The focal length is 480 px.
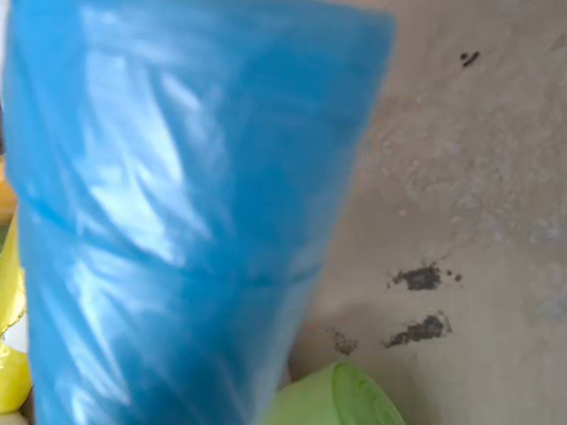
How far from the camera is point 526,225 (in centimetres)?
19.6

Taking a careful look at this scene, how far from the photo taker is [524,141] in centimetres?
19.9

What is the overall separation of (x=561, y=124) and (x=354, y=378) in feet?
0.34

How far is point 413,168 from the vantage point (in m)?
0.21

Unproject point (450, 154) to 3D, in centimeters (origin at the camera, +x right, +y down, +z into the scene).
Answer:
(5.8, -2.0, 20.9)

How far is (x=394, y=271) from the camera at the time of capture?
210 mm

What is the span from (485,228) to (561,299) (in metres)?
0.03

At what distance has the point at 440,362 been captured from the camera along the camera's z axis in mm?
199

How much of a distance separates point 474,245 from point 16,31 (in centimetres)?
17.9

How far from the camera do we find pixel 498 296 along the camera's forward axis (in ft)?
0.64

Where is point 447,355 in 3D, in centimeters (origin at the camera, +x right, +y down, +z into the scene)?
(5.4, 4.8, 19.9)

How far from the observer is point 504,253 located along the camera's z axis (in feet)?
0.65

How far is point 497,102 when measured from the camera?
0.670 feet

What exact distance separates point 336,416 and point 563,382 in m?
0.07

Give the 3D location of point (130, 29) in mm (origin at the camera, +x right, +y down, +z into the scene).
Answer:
(-16, -18, 49)

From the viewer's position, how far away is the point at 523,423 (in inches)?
7.39

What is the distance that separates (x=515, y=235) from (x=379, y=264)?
0.04m
